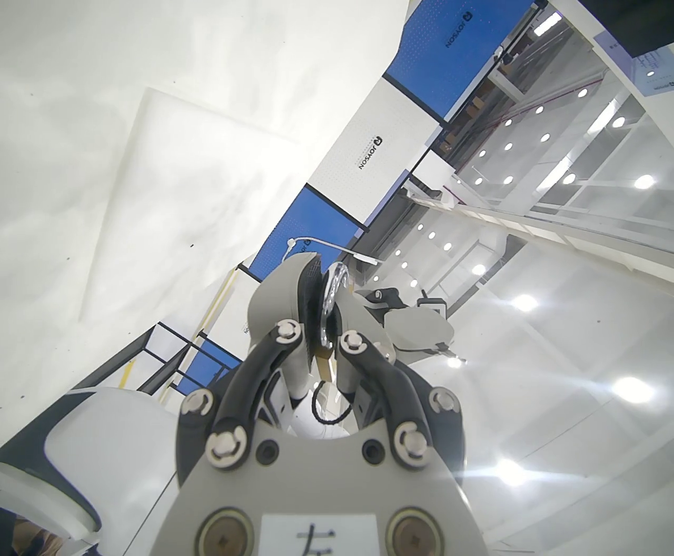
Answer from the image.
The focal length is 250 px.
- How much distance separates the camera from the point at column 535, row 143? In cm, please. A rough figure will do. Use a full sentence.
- In camera coordinates, the point at column 535, row 143 has a depth of 842 centimeters.
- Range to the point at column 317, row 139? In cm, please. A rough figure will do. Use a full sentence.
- The camera sees the point at column 317, row 139 at a depth of 46 centimeters.
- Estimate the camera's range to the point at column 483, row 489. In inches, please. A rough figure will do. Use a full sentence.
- The point at column 483, row 489 has a depth from the camera of 227 inches.
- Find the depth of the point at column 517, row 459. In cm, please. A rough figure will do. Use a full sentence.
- Looking through the camera, the point at column 517, row 459 is about 561 centimeters away.
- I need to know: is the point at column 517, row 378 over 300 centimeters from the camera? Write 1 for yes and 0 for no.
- 1
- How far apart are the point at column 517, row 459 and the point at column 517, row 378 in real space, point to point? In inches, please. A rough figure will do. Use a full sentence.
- A string stretched from the point at column 517, row 459 to the point at column 517, row 378 would measure 76 inches.
